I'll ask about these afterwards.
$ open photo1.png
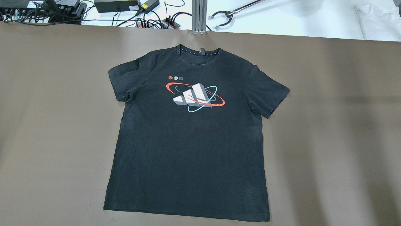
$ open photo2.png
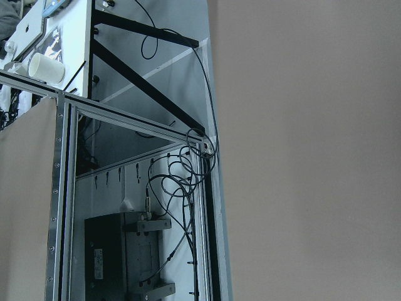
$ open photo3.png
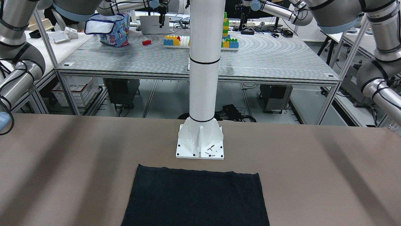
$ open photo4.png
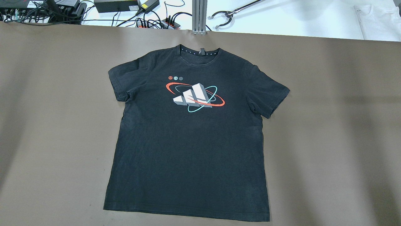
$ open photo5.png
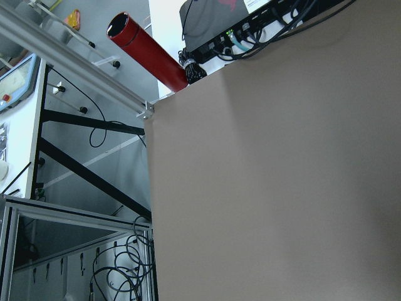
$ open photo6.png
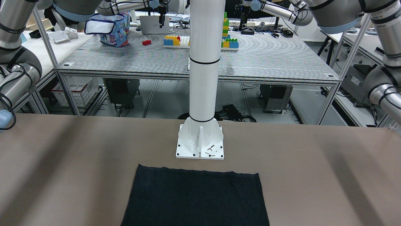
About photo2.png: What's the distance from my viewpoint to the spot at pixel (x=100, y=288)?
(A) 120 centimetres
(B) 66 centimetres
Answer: (A) 120 centimetres
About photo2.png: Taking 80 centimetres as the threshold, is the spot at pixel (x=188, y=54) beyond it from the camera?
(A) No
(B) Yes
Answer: (B) Yes
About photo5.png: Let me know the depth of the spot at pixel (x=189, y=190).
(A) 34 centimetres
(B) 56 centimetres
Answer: (B) 56 centimetres
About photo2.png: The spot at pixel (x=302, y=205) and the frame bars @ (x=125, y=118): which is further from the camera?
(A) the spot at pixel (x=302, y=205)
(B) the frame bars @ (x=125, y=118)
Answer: (B) the frame bars @ (x=125, y=118)
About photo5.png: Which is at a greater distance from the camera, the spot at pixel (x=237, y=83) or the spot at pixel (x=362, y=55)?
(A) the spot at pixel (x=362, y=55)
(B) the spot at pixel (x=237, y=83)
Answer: (B) the spot at pixel (x=237, y=83)
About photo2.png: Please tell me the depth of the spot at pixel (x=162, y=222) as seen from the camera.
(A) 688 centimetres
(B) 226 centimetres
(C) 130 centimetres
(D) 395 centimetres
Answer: (C) 130 centimetres
